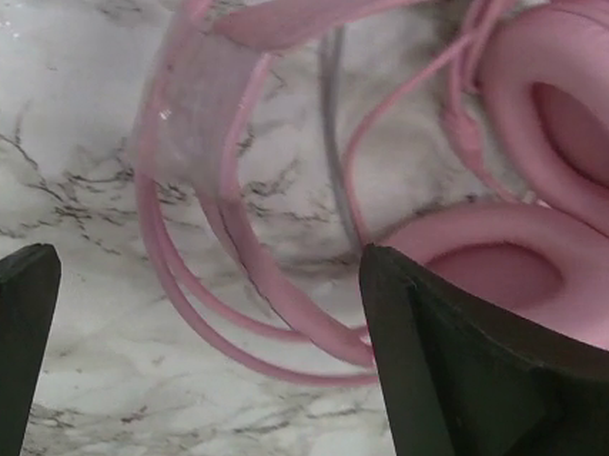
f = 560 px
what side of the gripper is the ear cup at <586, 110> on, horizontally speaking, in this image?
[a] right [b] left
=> [a]
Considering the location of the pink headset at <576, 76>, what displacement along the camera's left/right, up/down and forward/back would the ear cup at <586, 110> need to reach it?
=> 1.5 cm left, 0.9 cm up, 1.7 cm back
